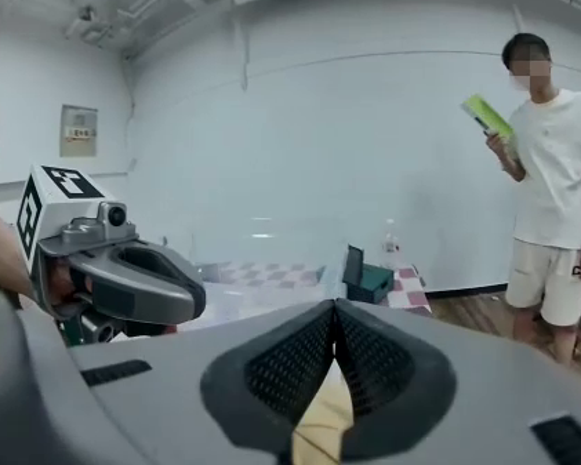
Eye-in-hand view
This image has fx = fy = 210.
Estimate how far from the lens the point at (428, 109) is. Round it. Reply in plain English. Its depth is about 1.2 meters.
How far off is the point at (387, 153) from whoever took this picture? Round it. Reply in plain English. I'd estimate 1.4 meters.
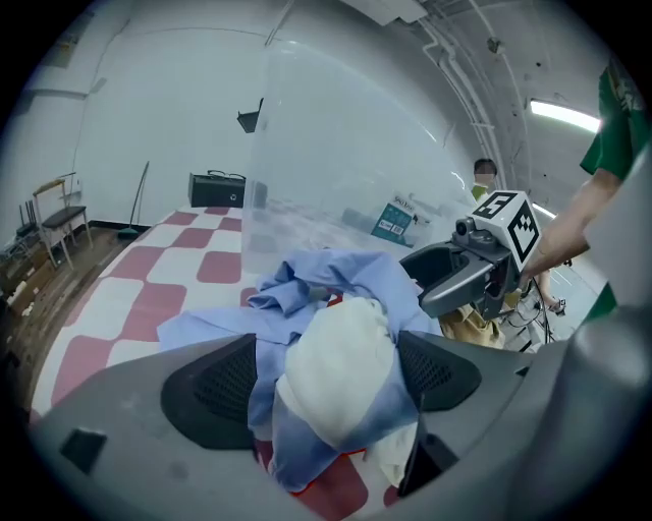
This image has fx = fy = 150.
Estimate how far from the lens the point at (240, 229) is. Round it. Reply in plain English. Its depth is about 0.3 meters.
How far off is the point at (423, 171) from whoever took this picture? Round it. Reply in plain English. I'd estimate 0.2 meters.
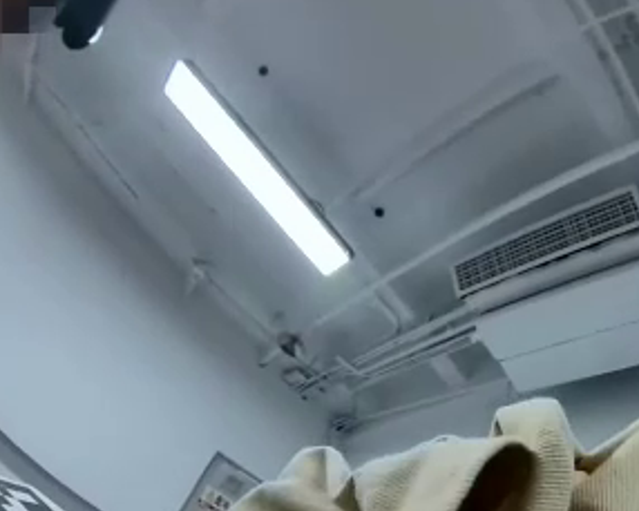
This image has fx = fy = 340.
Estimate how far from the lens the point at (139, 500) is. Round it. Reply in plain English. Its depth is about 1.8 meters.
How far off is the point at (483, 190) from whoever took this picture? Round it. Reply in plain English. I'd estimate 1.7 meters.
